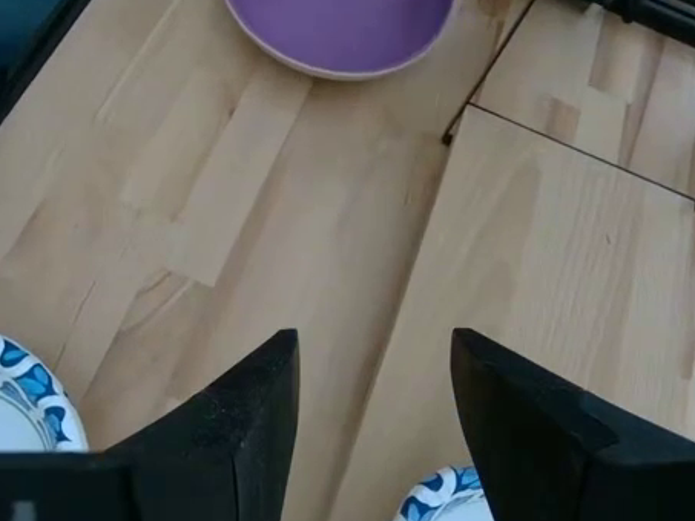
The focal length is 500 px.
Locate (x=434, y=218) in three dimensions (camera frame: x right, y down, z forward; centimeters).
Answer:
(6.1, -3.0, 35.0)

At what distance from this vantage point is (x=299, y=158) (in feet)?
1.289

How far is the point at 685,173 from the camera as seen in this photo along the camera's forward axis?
0.458m

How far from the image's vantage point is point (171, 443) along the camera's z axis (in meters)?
0.058

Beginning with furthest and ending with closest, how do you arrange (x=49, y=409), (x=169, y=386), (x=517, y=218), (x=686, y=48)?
(x=686, y=48), (x=517, y=218), (x=169, y=386), (x=49, y=409)

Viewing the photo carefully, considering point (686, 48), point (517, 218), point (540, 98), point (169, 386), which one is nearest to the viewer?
point (169, 386)

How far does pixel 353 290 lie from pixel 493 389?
0.284 m

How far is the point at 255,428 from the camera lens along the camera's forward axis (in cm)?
6.6

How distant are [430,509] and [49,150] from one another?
13.83 inches

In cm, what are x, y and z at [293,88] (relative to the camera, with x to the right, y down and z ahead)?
(-4.5, -14.3, 41.1)

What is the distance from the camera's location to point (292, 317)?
354mm

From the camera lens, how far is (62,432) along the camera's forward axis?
0.269 meters

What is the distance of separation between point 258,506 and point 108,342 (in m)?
0.298

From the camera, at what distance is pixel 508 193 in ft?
1.202

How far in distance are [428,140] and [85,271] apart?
28.5cm

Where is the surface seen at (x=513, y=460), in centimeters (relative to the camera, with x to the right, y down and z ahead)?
(2.6, 3.2, 7.9)

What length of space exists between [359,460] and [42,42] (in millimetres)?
393

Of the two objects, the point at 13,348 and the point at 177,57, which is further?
the point at 177,57

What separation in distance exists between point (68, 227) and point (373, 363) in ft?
0.780

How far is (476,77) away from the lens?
448mm

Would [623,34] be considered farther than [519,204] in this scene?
Yes

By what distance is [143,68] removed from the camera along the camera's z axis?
15.43 inches
